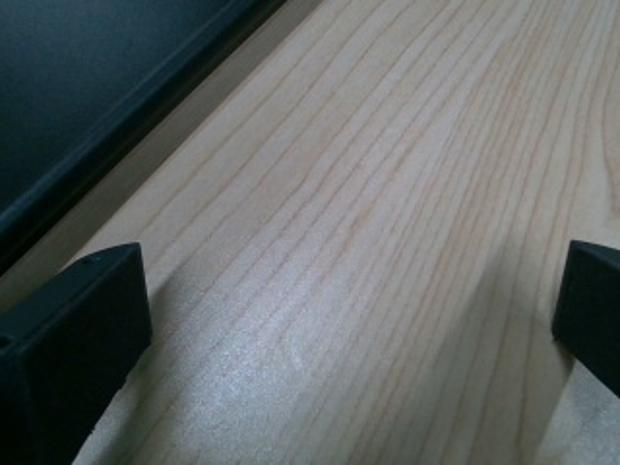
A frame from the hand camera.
(1) What depth does the camera see pixel (188,318) at?
Solution: Around 10.4 cm
(2) Find the distance between pixel (225,97) and the camera.
Solution: Around 13.6 cm
(3) Estimate the distance that separates pixel (367,142) and pixel (188,318).
Solution: Around 7.2 cm
(4) the depth at pixel (529,105)?
Solution: Around 13.5 cm
